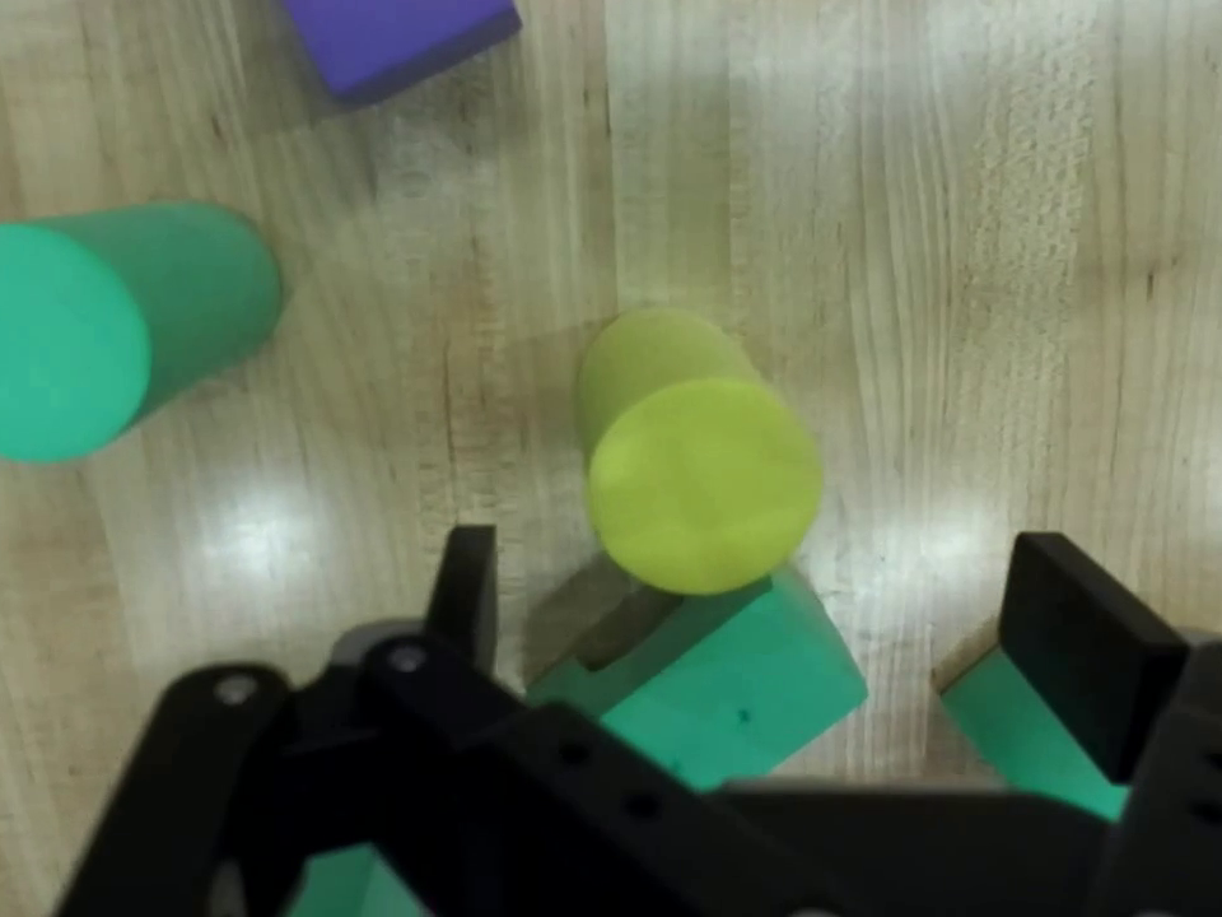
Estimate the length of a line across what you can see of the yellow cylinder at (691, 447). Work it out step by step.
Real span ≈ 3.6 cm
Opposite edges: (593, 525), (768, 387)
Apparent span = √((768 - 593)² + (525 - 387)²) = 223 px
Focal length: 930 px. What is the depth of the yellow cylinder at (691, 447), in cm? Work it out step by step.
Depth = focal length × real span / apparent span = 930 × 3.6 / 223 = 15.0 cm
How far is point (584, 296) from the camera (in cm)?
22.0
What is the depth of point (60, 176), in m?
0.213
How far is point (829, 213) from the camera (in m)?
0.213
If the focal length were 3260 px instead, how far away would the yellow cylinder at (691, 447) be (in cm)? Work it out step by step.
Depth = focal length × real span / apparent span = 3260 × 3.6 / 223 = 52.6 cm
